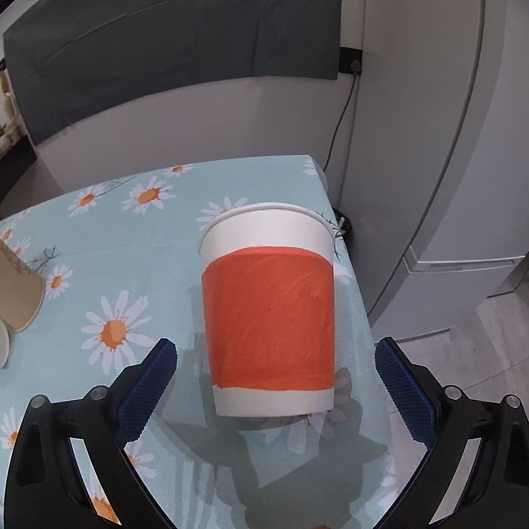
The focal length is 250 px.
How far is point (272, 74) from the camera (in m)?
0.541
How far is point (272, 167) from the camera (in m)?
0.253
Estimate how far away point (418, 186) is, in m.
0.397
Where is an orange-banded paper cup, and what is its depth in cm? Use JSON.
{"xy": [267, 280], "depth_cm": 9.2}
